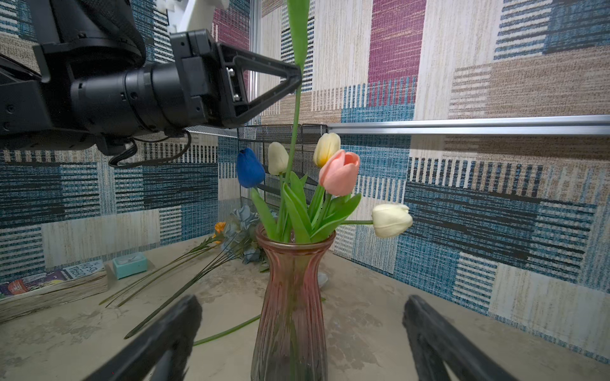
Question: Suppose the image is rotated 180 degrees. Which of the yellow tulip seen at <326, 148> or the bent white tulip seen at <391, 220> would end up nearer the bottom edge?
Answer: the yellow tulip

Question: If both were identical tools, which would look smaller to this wrist camera, the pink tulip seen at <340, 171> or the yellow tulip seen at <326, 148>?
Answer: the yellow tulip

